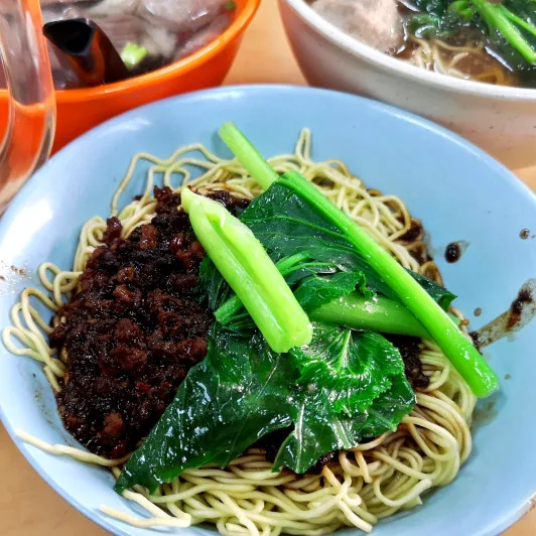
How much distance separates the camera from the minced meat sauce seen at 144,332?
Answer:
Approx. 0.320 metres.
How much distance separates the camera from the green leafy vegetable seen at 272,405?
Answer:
Approx. 0.299 metres.
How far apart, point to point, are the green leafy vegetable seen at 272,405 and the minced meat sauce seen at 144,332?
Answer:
Approx. 0.057 metres.
